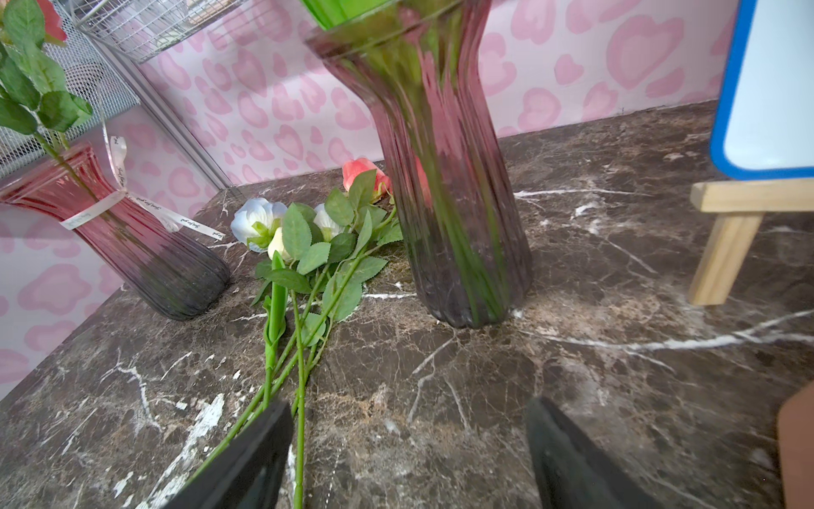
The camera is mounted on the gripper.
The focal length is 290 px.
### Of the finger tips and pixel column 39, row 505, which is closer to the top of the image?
the finger tips

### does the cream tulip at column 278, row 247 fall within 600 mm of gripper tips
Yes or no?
yes

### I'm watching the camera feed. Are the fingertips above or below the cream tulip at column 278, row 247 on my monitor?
below

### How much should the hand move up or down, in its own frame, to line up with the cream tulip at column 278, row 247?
down 68 mm

